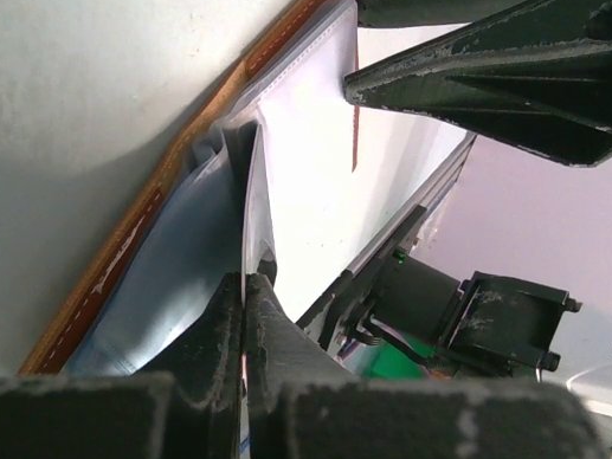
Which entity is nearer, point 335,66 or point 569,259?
point 335,66

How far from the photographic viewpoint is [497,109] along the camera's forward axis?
0.553ft

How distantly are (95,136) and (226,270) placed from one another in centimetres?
6.5

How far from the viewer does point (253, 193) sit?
0.146 m

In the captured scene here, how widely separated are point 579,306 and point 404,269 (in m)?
0.125

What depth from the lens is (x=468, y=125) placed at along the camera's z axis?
172mm

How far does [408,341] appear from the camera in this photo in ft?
1.505

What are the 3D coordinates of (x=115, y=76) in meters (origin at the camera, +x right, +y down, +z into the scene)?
(-0.038, -0.030, 0.096)

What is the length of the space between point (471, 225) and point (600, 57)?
615 mm

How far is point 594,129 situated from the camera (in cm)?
16.1

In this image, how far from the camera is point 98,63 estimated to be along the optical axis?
91mm

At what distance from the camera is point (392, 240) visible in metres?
0.446

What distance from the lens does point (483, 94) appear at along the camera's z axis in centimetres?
16.0

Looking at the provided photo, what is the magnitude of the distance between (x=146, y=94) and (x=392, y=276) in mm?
348

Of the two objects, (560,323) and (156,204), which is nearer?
(156,204)

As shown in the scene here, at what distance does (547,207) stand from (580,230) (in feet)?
0.152

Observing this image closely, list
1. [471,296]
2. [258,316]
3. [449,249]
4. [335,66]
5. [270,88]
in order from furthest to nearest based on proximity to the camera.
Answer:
[449,249]
[471,296]
[335,66]
[270,88]
[258,316]

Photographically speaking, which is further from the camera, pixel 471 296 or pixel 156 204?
pixel 471 296

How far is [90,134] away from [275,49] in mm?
66

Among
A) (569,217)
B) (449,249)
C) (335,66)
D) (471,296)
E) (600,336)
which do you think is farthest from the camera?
(449,249)

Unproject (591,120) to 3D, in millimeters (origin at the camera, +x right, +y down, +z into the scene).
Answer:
(79, -31, 149)

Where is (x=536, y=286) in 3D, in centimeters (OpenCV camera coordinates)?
(17.1, 4.3, 40.1)

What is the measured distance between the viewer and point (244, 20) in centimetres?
12.6
